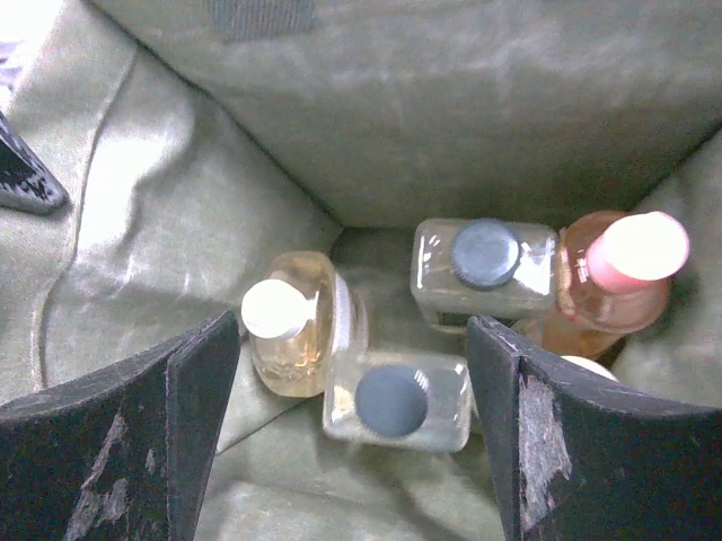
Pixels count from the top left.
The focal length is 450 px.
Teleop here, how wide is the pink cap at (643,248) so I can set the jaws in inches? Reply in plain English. Around 1.1 inches across.
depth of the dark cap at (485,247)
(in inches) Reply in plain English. Somewhere near 8.4 inches.
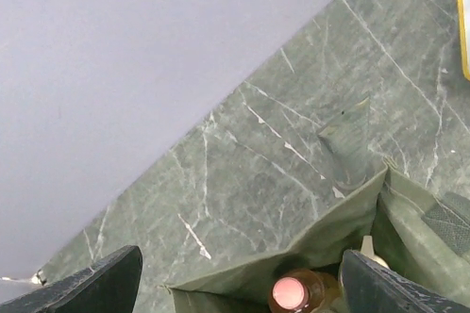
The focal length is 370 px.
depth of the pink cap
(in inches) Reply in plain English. Somewhere near 14.1 inches.
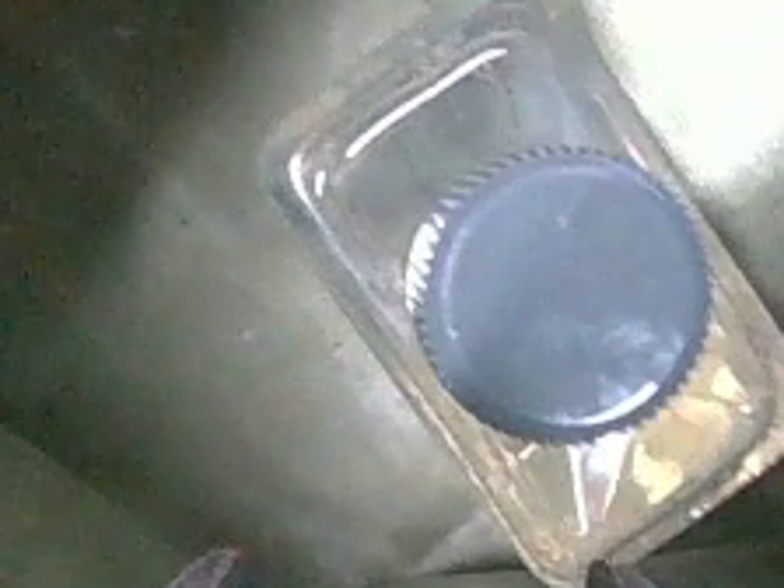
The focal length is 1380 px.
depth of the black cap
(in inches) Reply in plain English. Somewhere near 6.3 inches.
